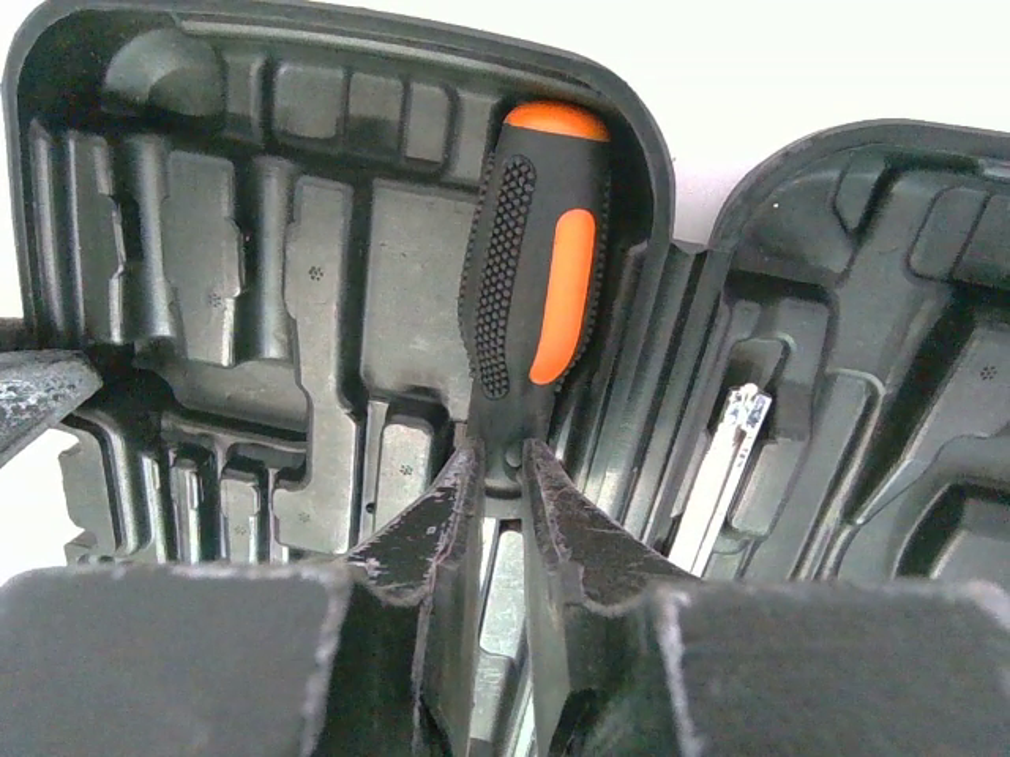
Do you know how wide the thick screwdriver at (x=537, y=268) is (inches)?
Roughly 1.2 in.

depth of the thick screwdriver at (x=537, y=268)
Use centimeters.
Roughly 13.1 cm.

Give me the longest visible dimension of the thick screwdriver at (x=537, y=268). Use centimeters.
Roughly 8.7 cm.

